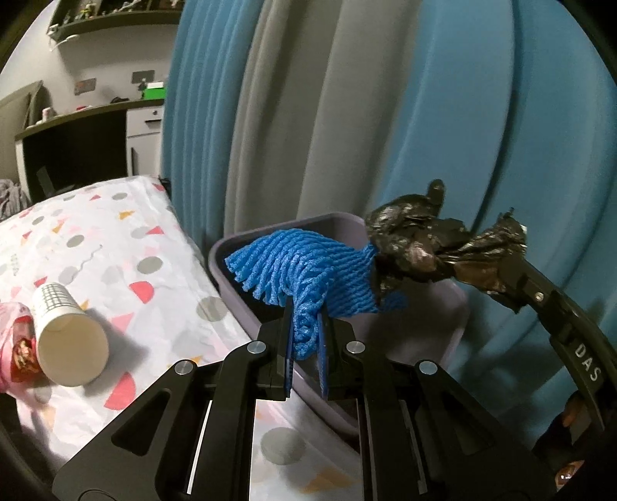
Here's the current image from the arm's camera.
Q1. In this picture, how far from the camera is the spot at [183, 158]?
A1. 72.4 cm from the camera.

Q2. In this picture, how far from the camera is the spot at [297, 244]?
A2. 13.6 cm from the camera.

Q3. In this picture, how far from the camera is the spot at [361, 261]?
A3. 15.3 cm from the camera.

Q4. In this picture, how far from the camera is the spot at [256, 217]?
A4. 43.4 cm from the camera.

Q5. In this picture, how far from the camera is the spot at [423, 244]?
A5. 14.0 cm from the camera.

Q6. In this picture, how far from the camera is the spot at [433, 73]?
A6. 19.6 cm from the camera.

